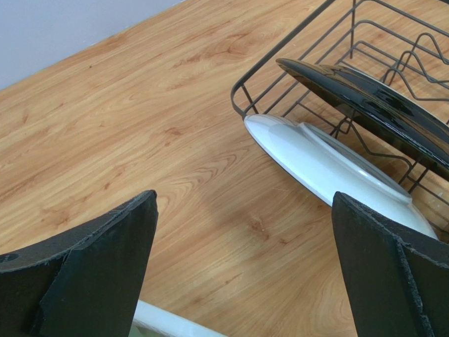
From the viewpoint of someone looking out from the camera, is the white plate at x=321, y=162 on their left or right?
Right.
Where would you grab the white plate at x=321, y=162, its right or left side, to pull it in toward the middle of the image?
Left.
